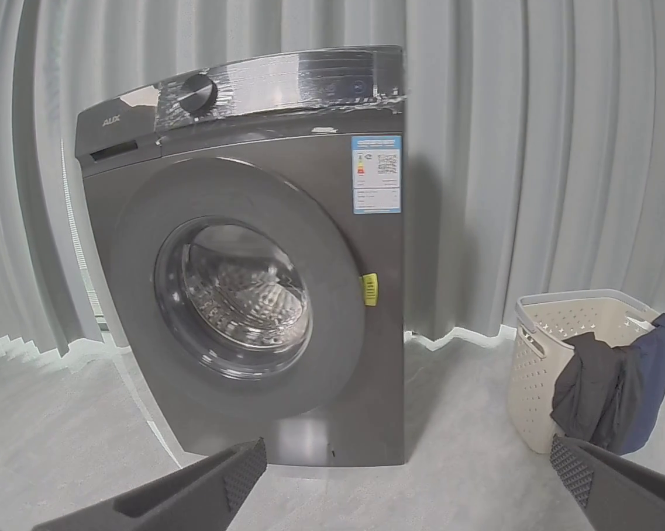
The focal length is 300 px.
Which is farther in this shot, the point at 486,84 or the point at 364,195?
the point at 486,84

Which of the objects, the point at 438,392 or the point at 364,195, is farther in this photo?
the point at 438,392

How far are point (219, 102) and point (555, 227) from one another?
1053 mm

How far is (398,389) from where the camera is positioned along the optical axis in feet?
1.76

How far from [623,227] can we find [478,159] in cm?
67.2

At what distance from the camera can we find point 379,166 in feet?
1.36

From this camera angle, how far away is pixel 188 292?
0.59m

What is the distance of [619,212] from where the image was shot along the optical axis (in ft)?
2.79

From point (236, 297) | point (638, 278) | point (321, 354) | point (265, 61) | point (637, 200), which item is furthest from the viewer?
point (638, 278)

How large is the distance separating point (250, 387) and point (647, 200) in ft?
5.15

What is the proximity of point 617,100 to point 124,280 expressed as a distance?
153.6 cm

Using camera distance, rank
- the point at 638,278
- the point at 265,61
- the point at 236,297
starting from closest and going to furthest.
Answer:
the point at 265,61, the point at 236,297, the point at 638,278

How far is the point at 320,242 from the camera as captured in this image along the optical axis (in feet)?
1.39

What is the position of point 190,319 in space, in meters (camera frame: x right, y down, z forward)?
(-0.289, 0.105, 0.602)

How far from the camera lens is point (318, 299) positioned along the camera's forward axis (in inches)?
18.25

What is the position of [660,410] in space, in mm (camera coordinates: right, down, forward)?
(989, 443, 523)

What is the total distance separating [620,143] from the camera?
784 millimetres

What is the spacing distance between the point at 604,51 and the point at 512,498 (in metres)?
1.42

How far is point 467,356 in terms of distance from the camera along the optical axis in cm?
100.5

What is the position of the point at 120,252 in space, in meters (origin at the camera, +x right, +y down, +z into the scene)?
(-0.376, -0.028, 0.500)

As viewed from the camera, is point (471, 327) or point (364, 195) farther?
point (471, 327)

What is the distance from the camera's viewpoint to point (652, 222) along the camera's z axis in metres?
0.83

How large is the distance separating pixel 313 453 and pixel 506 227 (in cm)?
89.2
